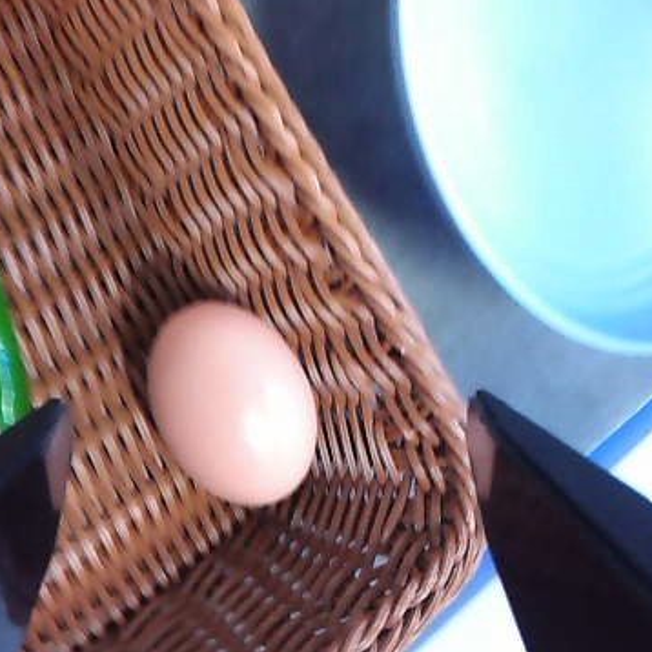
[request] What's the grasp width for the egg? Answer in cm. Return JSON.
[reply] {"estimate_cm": 4.3}
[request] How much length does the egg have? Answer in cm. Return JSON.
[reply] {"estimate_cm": 6.0}
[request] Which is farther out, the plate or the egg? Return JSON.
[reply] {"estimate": "plate"}
